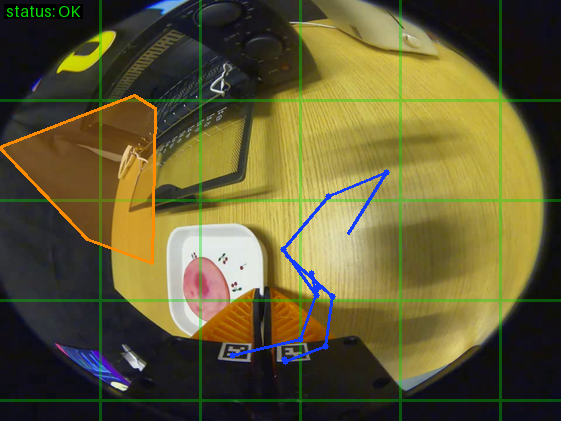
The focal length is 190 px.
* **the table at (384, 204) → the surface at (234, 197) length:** 14.3 cm
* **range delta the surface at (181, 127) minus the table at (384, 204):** 7.6 cm
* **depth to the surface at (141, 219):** 32.1 cm
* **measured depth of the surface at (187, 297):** 18.9 cm
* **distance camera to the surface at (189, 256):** 20.1 cm
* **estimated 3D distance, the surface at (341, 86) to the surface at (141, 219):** 42.5 cm
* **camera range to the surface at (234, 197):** 19.6 cm
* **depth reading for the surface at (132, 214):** 35.7 cm
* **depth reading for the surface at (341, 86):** 15.1 cm
